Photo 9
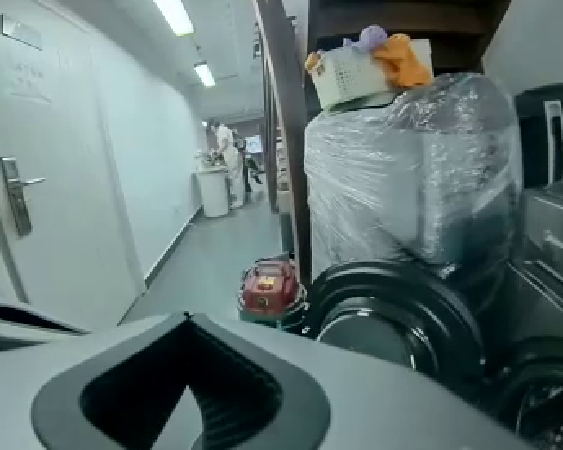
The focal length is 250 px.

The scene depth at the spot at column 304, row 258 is 1.59m.
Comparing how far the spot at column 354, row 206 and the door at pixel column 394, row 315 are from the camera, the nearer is the door at pixel column 394, row 315.
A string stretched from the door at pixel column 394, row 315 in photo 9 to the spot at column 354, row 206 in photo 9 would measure 0.31m.
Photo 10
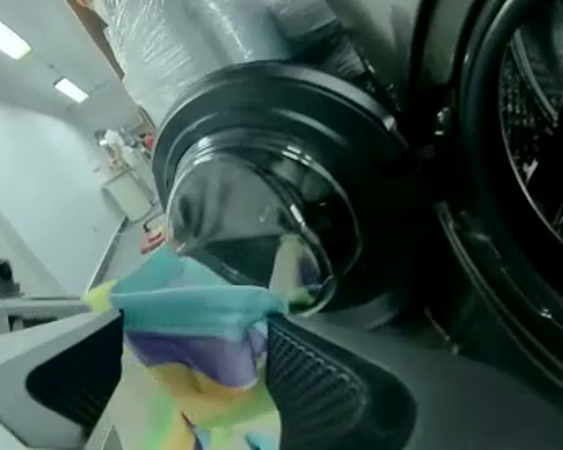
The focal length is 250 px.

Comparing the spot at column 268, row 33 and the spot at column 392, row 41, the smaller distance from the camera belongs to the spot at column 392, row 41.
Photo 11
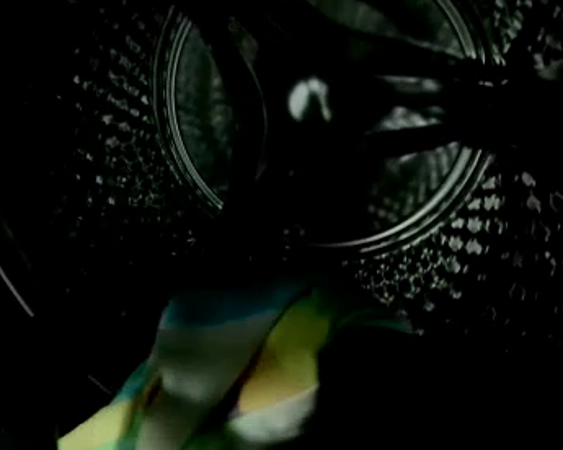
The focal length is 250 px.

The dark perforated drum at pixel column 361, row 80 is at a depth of 0.33m.
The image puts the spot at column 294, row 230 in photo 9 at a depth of 1.60m.
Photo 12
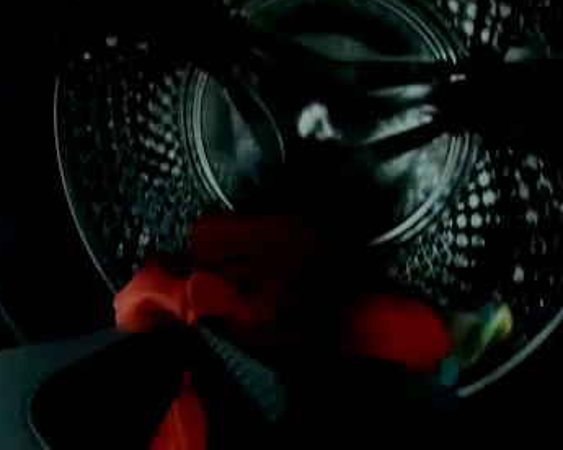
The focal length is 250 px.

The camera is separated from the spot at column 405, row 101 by 0.39m.
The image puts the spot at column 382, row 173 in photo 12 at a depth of 0.46m.
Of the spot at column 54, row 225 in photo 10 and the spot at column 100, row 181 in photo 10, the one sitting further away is the spot at column 100, row 181 in photo 10.
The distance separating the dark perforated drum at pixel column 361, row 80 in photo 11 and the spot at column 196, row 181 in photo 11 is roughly 0.33m.
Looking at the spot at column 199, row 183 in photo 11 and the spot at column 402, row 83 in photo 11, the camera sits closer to the spot at column 402, row 83 in photo 11.
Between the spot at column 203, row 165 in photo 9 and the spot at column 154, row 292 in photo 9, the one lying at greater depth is the spot at column 203, row 165 in photo 9.
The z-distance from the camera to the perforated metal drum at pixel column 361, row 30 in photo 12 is 0.35m.
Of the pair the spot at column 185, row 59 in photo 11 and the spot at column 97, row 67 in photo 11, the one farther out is the spot at column 185, row 59 in photo 11.
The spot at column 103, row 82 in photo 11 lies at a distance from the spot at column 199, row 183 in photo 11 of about 0.25m.
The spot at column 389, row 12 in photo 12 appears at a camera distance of 0.33m.
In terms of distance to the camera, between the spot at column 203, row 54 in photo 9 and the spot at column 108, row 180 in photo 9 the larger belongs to the spot at column 203, row 54 in photo 9.
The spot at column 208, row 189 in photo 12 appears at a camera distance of 0.53m.
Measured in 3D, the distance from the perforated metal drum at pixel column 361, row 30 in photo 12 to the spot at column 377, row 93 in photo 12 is 0.11m.
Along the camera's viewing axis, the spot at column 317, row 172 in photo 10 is 0.31m out.
